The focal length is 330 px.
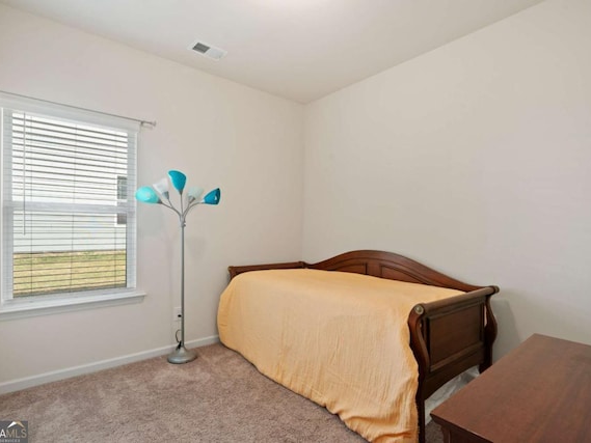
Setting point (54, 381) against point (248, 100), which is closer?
point (54, 381)

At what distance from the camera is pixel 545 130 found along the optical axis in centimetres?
204

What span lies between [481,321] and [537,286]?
1.30ft

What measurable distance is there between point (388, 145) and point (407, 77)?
1.89 ft

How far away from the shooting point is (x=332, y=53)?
2.68 m

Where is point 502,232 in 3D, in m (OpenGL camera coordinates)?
(1.38, -0.08, -2.21)

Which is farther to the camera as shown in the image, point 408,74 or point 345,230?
point 345,230

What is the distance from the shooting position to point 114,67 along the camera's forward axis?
2545 millimetres

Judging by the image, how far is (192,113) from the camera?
2950mm

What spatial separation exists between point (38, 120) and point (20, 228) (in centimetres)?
75

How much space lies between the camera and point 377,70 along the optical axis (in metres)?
2.94

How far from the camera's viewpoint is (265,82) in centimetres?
322

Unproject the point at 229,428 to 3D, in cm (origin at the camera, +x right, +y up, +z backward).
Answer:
(-36, -113, -179)

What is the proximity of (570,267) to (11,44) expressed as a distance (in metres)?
3.76

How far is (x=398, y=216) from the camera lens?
2825mm

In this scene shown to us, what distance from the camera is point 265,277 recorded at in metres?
2.75

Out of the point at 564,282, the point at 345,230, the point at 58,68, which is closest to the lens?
the point at 564,282

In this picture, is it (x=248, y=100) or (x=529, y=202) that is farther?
(x=248, y=100)

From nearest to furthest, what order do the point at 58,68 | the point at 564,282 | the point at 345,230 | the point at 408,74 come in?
1. the point at 564,282
2. the point at 58,68
3. the point at 408,74
4. the point at 345,230

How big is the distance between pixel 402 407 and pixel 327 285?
945 mm

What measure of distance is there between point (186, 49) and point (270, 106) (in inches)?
41.9

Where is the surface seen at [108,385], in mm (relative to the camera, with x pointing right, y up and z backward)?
(-1282, -1125, -2252)

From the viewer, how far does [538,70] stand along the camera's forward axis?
2.06m
